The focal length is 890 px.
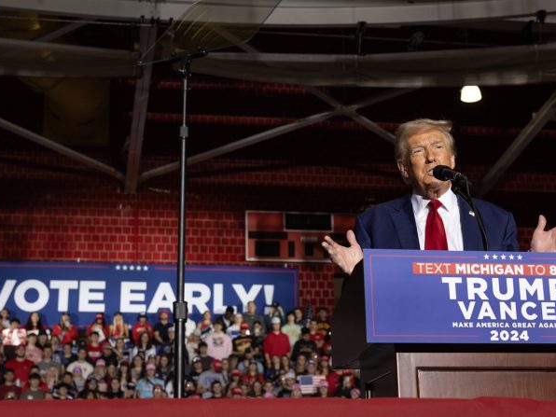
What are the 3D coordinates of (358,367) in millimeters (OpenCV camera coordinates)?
(257, 504, 2811)

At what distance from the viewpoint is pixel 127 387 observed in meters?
11.3

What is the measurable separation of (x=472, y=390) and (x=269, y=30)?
10.9 metres

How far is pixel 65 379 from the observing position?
1122 centimetres

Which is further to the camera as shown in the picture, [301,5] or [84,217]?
[84,217]

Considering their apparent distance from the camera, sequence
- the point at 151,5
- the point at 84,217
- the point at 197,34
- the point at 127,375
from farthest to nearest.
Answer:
the point at 84,217
the point at 127,375
the point at 151,5
the point at 197,34

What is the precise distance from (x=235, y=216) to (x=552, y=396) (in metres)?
12.0

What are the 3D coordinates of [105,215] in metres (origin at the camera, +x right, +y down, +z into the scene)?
(-2.69, 0.10, 13.94)

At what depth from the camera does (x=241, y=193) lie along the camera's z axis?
14.5 m

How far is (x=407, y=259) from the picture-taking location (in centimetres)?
241

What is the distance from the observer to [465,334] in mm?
2384

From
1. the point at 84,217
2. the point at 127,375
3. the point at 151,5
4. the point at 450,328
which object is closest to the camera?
the point at 450,328

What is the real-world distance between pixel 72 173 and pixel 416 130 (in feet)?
37.4

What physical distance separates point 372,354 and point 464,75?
26.8ft

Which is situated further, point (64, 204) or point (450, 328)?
point (64, 204)

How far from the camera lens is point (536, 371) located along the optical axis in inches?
96.2

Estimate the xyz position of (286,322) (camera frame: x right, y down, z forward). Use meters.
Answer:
(0.13, 1.70, 13.22)

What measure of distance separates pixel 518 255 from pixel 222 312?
1115 cm

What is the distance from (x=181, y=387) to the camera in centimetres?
431

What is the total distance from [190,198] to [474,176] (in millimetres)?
4798

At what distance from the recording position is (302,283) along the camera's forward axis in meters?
14.0

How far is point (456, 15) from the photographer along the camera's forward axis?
377 inches

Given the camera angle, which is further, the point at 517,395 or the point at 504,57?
the point at 504,57
